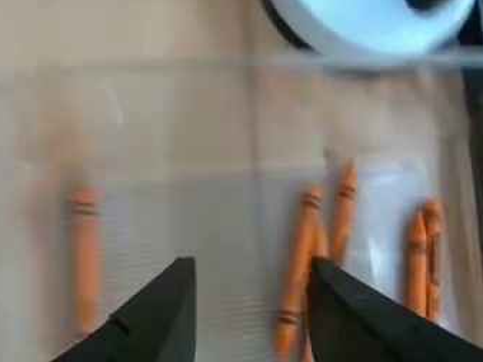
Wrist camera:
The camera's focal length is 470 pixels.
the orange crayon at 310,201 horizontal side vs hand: Right.
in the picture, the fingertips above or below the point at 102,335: Above.
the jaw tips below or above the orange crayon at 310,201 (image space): Below.
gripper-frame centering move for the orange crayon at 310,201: 41 millimetres right / 32 millimetres down.
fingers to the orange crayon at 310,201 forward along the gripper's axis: 144 millimetres.
